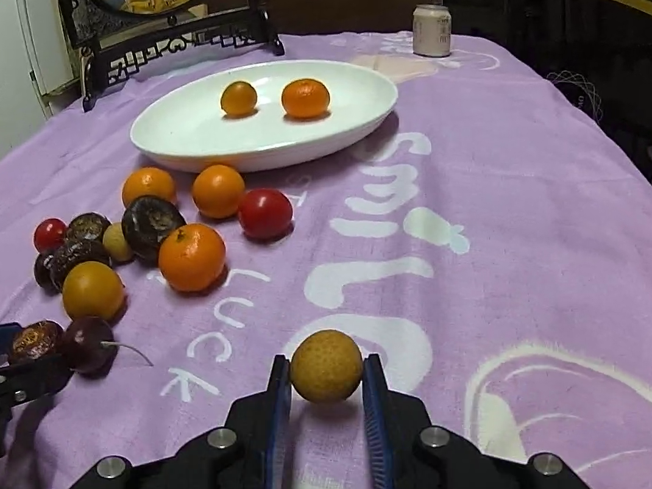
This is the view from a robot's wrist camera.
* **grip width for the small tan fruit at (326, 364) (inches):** 1
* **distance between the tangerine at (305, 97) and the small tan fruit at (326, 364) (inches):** 11
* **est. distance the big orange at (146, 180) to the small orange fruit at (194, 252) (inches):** 3
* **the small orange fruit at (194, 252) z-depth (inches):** 7
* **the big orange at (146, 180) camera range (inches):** 9
